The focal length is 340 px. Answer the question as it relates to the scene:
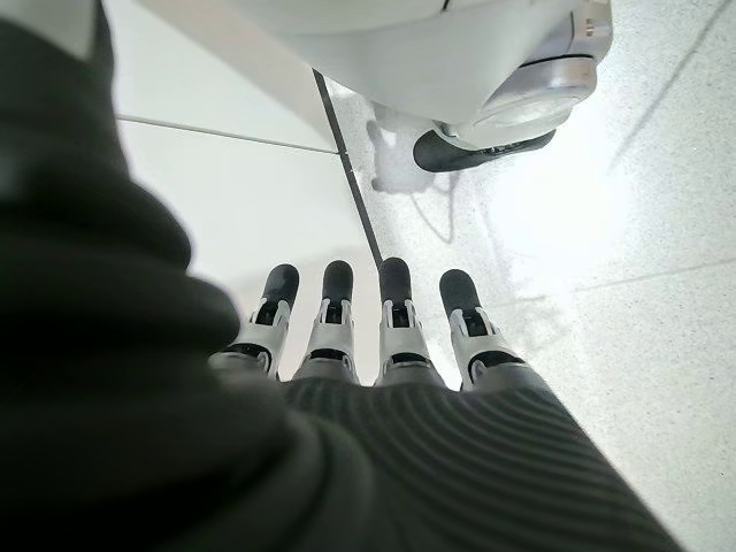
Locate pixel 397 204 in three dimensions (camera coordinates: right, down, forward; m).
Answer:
(0.094, -0.121, 0.555)

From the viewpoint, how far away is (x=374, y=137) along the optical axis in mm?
546

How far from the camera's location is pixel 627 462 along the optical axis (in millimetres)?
515

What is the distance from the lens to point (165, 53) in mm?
258

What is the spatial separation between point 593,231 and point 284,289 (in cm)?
51.1

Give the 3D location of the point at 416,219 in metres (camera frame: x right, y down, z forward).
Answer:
(0.125, -0.096, 0.550)

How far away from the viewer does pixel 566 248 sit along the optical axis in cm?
49.1

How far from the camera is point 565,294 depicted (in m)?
0.505

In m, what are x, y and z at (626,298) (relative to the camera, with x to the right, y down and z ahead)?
(0.402, 0.028, 0.479)

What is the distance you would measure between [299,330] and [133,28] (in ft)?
0.858

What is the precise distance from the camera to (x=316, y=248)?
382 mm

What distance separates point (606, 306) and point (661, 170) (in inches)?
7.41

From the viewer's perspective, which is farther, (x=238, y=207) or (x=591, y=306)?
(x=591, y=306)

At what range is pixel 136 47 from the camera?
0.776 ft

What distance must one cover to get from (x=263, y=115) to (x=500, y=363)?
347 mm

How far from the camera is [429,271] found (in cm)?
56.1

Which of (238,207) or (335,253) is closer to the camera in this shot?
(238,207)

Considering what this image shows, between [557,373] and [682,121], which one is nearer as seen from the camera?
[682,121]

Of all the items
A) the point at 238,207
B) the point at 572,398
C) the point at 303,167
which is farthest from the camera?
the point at 572,398

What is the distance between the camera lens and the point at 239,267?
10.79 inches

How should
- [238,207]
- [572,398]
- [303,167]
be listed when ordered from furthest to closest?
[572,398] → [303,167] → [238,207]

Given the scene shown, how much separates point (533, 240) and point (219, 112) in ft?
1.471

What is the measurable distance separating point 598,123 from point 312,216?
1.282 feet
